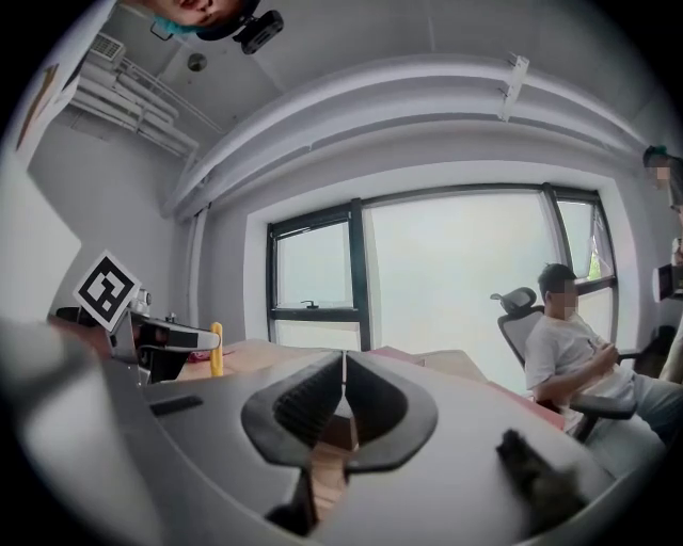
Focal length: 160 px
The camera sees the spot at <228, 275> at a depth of 133 cm.
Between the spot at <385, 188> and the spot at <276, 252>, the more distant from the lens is the spot at <276, 252>.
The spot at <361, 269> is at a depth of 116 cm.
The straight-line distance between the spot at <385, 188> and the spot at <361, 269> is 64 cm.
